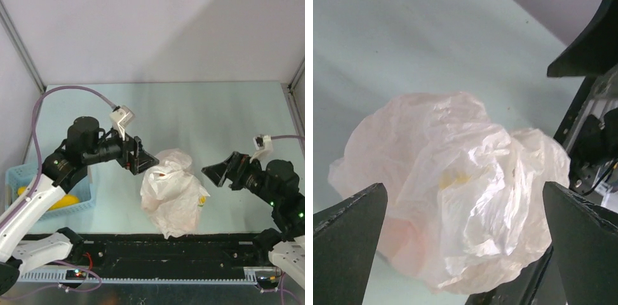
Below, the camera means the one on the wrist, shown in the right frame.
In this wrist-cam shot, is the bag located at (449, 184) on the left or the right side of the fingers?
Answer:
left
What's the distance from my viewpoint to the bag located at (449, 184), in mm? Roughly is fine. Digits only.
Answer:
221
